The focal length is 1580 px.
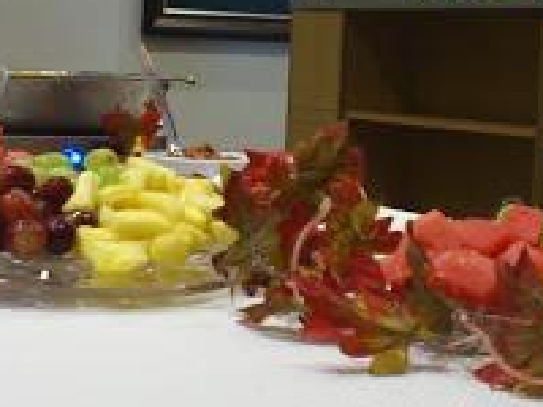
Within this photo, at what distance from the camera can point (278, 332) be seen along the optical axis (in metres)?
0.98

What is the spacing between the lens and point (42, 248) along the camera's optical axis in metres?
1.07

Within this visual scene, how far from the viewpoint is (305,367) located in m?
0.88

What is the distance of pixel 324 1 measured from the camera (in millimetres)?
4459

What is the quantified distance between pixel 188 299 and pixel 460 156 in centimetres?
342

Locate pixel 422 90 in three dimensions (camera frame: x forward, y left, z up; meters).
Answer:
(4.55, -0.43, 0.32)

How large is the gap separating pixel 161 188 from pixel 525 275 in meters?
0.41

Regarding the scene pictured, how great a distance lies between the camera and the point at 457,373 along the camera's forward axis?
0.88 metres

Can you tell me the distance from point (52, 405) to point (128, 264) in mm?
284

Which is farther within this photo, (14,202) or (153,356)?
(14,202)

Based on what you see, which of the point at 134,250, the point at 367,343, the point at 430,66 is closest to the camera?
the point at 367,343

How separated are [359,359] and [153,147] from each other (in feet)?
3.00

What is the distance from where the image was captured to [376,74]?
4526mm

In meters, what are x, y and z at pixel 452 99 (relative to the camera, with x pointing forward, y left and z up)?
(4.45, -0.51, 0.29)

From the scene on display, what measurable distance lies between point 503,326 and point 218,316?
24 centimetres

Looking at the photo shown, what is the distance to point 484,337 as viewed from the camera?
0.85m

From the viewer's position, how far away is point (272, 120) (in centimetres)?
585

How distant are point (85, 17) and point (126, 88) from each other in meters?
3.64

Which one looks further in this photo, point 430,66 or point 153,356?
point 430,66

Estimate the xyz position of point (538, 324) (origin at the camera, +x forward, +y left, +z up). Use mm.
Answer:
(829, -139, -63)

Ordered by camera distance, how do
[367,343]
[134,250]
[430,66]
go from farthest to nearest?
[430,66] → [134,250] → [367,343]

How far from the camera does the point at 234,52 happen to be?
18.7ft

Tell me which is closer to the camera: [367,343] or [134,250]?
[367,343]
